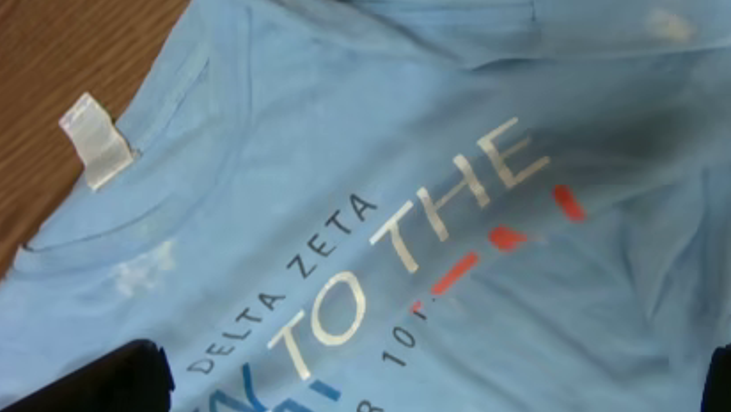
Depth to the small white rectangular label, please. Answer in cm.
about 30.8 cm
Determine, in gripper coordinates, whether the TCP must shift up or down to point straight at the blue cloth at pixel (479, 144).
down
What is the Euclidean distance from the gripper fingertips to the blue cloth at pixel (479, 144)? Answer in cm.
about 19.1 cm
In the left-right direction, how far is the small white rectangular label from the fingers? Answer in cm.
18.2 cm to the left
